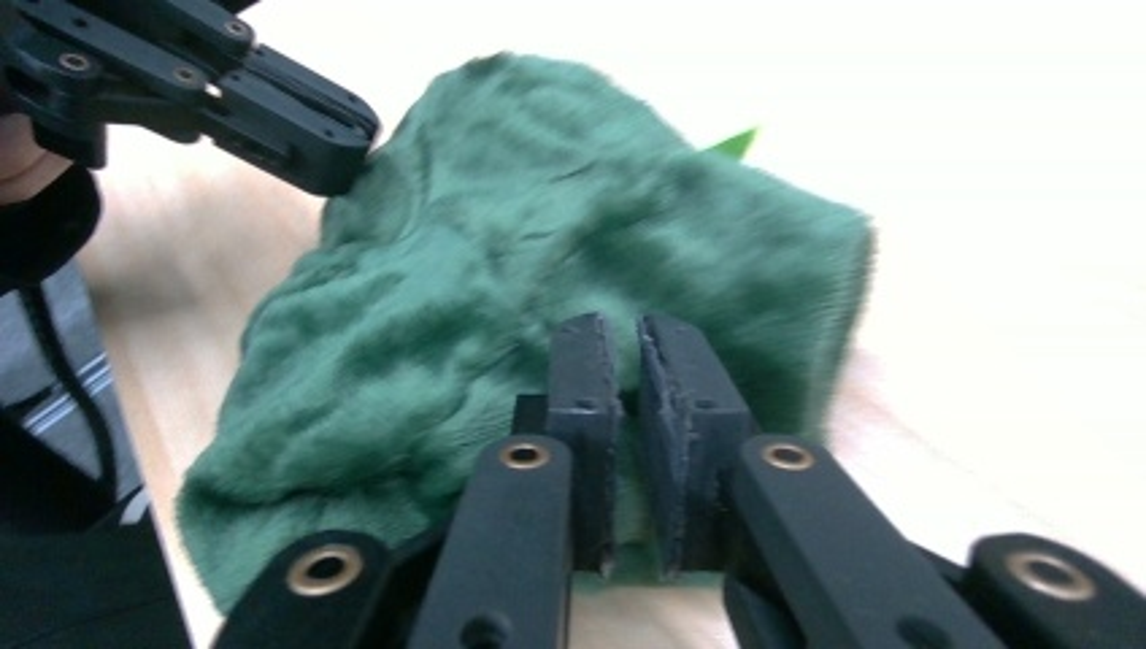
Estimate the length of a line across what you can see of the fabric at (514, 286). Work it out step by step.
Actual size ~ 12.6 cm
Opposite edges: (241, 368), (813, 198)
Size in pixels = sqrt((813 - 241)**2 + (368 - 198)**2) = 597 px
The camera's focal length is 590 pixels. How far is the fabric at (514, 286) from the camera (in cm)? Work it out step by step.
Distance = focal length * actual size / size in pixels = 590 * 12.6 / 597 = 12.5 cm
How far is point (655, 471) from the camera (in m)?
0.09
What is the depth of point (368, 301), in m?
0.13
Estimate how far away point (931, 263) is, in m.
0.17
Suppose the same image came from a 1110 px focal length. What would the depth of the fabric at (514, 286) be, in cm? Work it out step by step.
Distance = focal length * actual size / size in pixels = 1110 * 12.6 / 597 = 23.4 cm
